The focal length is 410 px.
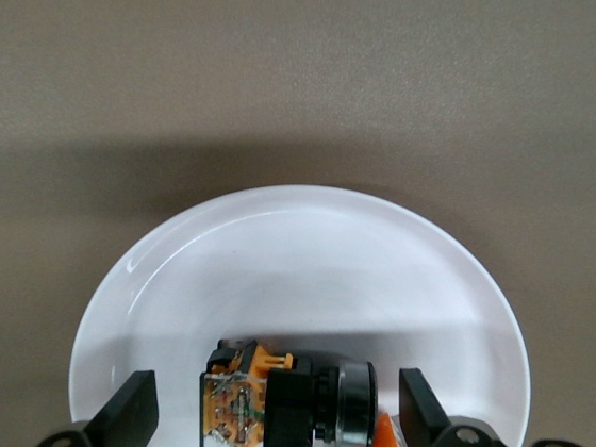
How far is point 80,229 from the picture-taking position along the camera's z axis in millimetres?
167

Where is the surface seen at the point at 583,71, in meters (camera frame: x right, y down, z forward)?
(0.107, -0.057, 0.152)

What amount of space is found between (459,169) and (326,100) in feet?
0.192

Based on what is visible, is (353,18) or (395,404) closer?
(353,18)

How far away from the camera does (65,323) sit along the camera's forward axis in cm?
17.6

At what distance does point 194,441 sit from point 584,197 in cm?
19.5

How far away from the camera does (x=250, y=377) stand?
156mm

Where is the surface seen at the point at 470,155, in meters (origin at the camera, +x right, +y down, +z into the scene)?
(0.067, -0.026, 0.159)

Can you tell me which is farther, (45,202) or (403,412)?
(45,202)

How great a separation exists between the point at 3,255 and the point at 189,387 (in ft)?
0.310

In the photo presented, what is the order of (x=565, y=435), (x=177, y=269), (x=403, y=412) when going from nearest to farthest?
(x=403, y=412), (x=177, y=269), (x=565, y=435)

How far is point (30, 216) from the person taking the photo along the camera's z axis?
0.546ft

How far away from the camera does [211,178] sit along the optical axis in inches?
6.42

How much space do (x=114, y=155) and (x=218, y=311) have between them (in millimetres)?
74

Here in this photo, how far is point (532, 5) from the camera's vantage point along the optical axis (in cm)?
14.7

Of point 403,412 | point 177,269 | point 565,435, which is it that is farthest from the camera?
point 565,435

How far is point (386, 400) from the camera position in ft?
0.582

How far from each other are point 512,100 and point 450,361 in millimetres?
108

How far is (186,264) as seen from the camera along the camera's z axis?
0.162 m

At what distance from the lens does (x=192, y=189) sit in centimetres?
16.4

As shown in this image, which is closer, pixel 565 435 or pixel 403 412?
pixel 403 412

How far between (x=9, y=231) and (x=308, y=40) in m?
0.141

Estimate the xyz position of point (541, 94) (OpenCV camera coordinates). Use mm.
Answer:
(92, -49, 154)
